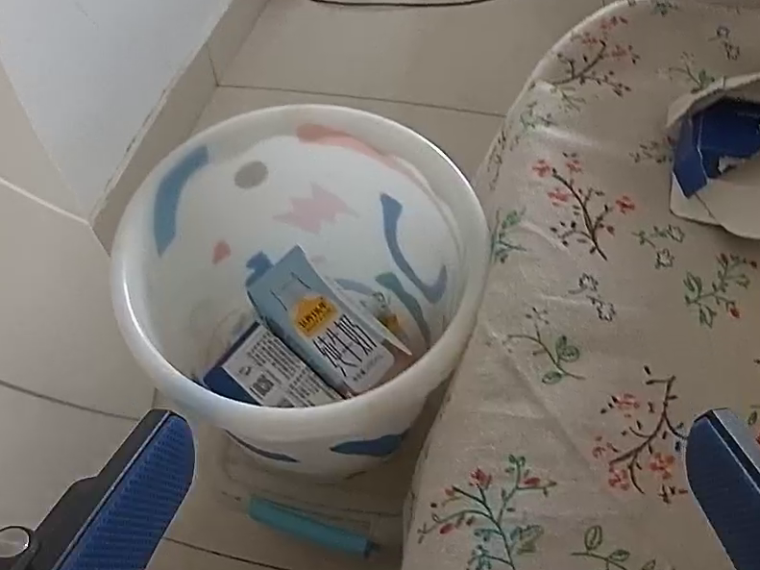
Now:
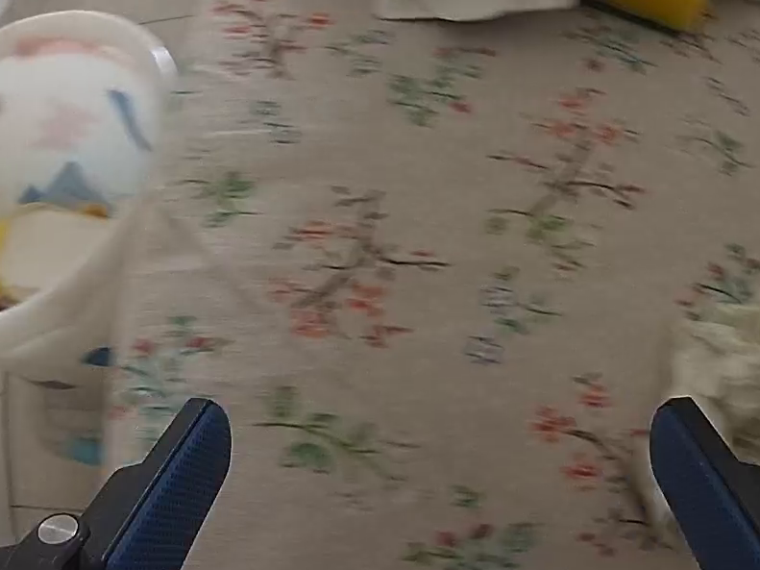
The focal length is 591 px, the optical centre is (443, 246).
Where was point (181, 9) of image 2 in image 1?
[381, 91]
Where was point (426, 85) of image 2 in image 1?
[709, 287]
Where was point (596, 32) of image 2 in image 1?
out of view
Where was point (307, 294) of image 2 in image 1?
[619, 454]
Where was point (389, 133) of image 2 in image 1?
[683, 326]
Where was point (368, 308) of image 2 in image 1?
[661, 471]
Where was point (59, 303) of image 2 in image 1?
[370, 411]
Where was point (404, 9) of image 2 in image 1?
[695, 211]
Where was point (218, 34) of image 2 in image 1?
[543, 196]
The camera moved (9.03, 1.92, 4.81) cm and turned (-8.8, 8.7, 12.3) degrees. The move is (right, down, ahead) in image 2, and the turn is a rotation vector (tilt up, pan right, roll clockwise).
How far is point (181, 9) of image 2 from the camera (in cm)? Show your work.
In image 1: (381, 91)
Lens distortion: too large to triangulate
Depth by eye ≈ 68.4 cm
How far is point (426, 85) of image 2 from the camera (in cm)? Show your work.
In image 1: (709, 287)
Lens distortion: too large to triangulate
Depth by eye ≈ 22.8 cm
